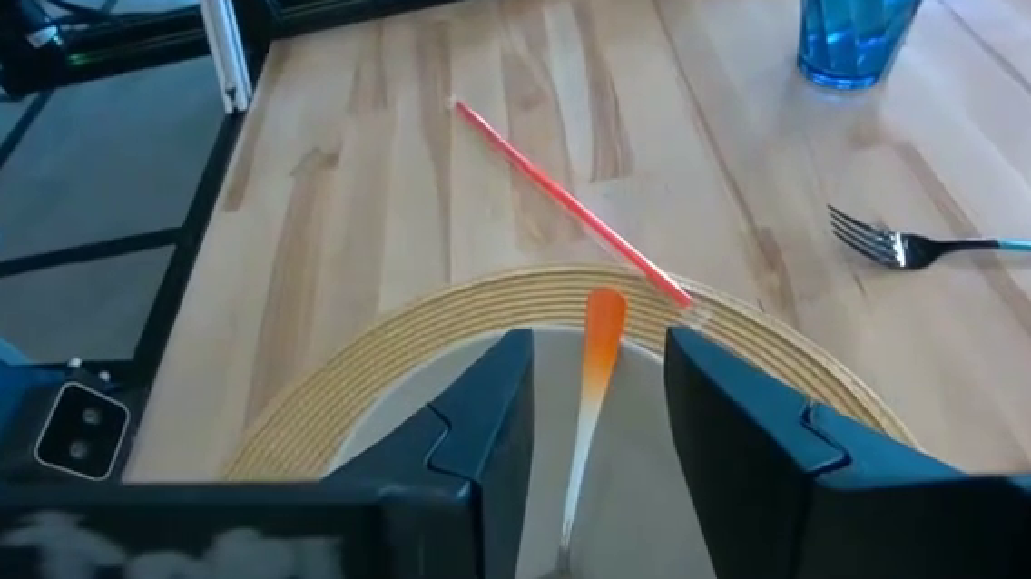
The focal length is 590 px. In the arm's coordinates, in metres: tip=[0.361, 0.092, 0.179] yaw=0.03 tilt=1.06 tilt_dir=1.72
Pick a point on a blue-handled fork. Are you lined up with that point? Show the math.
Blue-handled fork: pixel (904, 251)
Spot straight below the gripper: (673, 567)
Offset right in the picture ≈ 0.147 m
Offset up in the picture ≈ 0.155 m
Picture right, in the arm's axes = (cos(yaw), sin(yaw)) = (cos(0.03), sin(0.03)) = (1.000, 0.030)
Picture up, in the arm's axes = (-sin(yaw), cos(yaw)) = (-0.030, 1.000)
Move = offset right × picture right + offset up × picture up = 0.147 × (1.000, 0.030) + 0.155 × (-0.030, 1.000) = (0.142, 0.159) m
New position = tip + move = (0.361, 0.092) + (0.142, 0.159) = (0.503, 0.251) m
Length of the move = √(0.142² + 0.159²) = 0.213 m
Lined up (within 0.02 m)? 0.213 ≥ 0.02, so no
